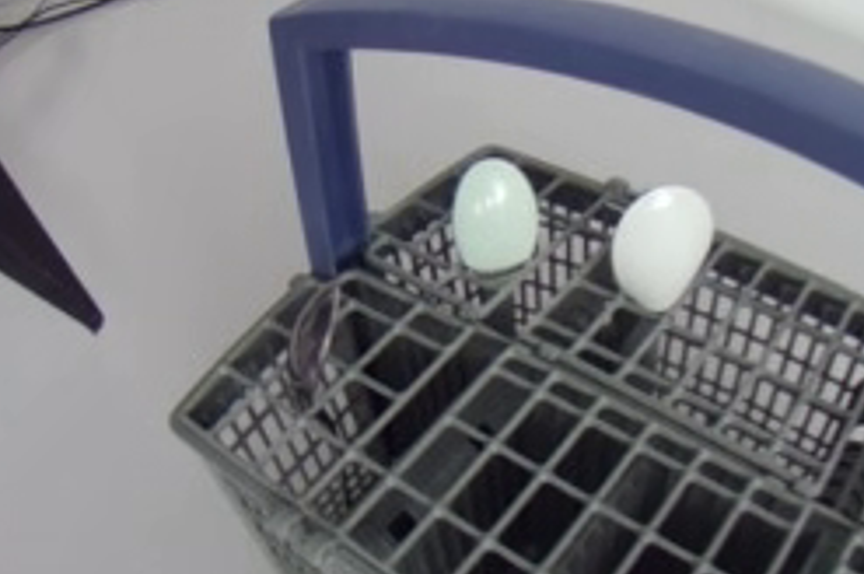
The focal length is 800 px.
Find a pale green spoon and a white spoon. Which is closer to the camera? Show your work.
Pale green spoon: at (494, 204), depth ~ 21.1 cm
White spoon: at (662, 243), depth ~ 18.2 cm
Comparison: 18.2 < 21.1
Closer: white spoon
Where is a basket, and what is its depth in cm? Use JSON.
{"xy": [540, 484], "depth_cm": 17.9}
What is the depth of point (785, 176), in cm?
42.8
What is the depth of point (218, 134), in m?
0.526
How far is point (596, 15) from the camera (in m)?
0.124
